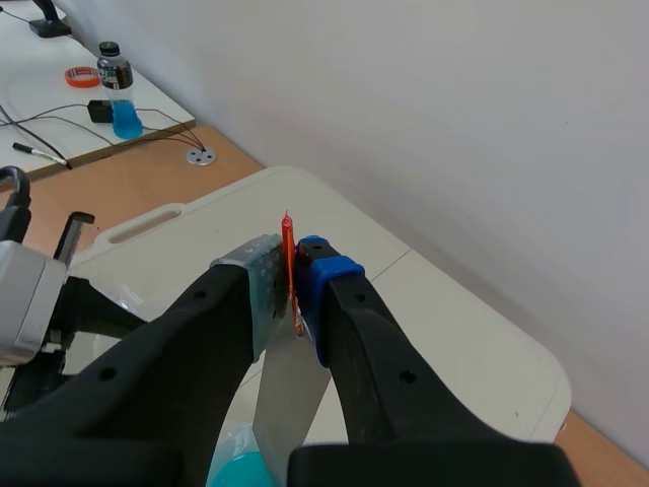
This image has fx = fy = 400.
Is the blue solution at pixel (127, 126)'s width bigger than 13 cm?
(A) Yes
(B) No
B

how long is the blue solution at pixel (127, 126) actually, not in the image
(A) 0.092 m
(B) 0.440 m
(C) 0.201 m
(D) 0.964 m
A

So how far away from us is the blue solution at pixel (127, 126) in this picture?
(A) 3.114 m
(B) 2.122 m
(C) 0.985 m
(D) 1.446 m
C

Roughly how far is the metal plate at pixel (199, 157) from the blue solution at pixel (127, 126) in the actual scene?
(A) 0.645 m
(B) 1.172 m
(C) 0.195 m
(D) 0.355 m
C

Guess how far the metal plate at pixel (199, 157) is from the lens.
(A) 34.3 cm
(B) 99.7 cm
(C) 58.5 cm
B

